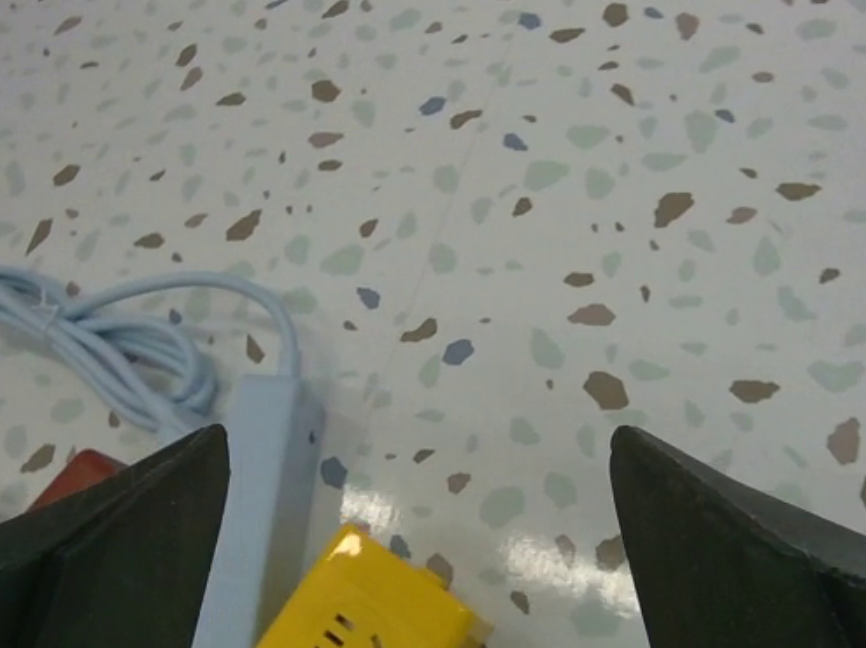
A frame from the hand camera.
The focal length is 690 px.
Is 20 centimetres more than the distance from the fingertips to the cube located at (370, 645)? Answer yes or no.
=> Yes
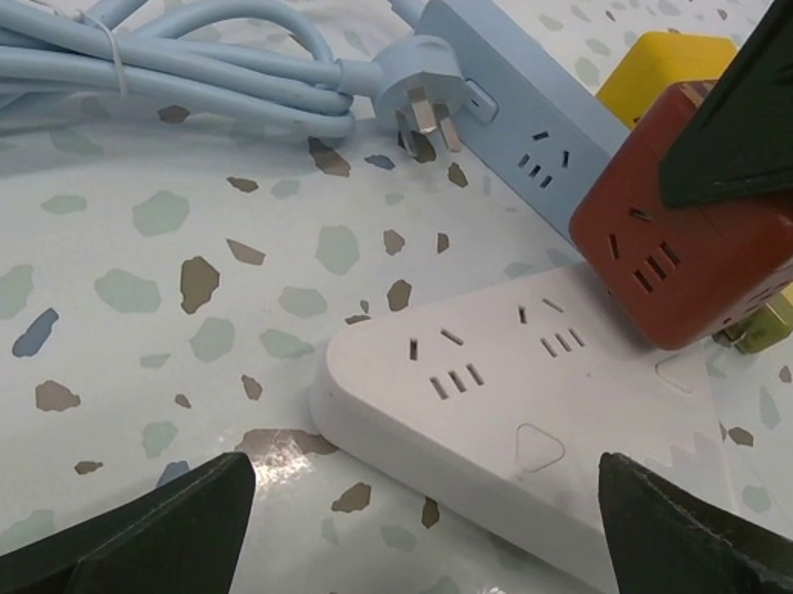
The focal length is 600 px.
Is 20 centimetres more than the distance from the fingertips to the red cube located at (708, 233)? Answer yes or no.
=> Yes
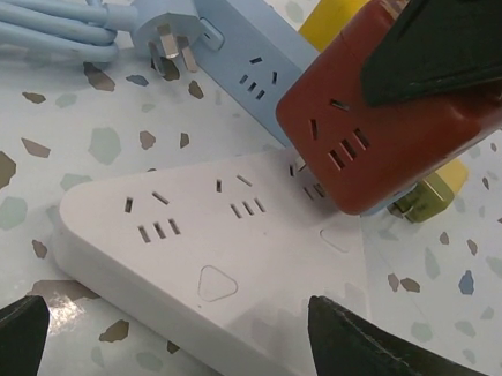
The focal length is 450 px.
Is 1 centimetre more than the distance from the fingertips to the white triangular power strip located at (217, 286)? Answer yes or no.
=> No
